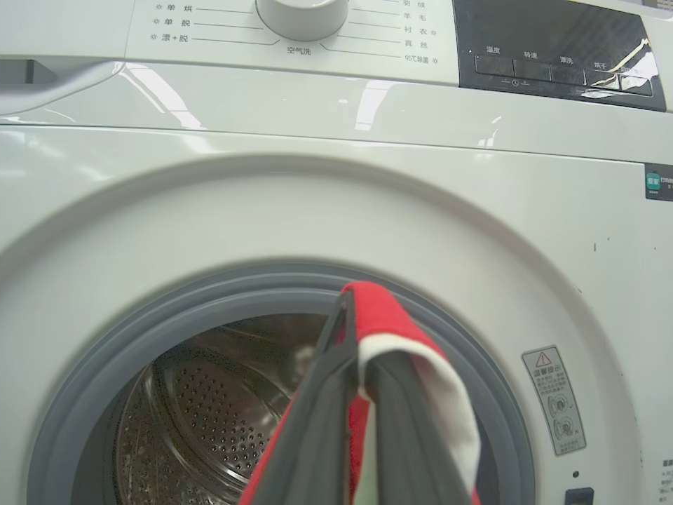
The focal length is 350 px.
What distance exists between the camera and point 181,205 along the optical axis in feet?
0.662

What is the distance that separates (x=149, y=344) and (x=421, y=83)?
0.726 ft

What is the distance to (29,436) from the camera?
0.655ft

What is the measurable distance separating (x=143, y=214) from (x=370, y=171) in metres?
0.134

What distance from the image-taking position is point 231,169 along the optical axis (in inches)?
7.92

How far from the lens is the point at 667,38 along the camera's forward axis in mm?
219

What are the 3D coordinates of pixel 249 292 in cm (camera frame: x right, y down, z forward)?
(-5.0, 2.3, 20.1)

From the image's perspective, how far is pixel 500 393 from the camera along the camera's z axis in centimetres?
21.1

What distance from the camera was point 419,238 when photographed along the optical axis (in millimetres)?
206

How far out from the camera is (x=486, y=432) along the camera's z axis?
21.5 centimetres

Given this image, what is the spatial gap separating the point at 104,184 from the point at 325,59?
14.4 centimetres

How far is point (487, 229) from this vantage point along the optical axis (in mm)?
204

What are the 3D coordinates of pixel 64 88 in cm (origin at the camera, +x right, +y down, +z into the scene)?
(-15.5, -9.4, 19.4)

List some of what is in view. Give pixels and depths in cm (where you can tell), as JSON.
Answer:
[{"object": "grey gasket", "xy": [142, 330], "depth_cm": 20.3}, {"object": "perforated steel drum", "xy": [212, 414]}]

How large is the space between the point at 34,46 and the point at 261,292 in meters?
0.191
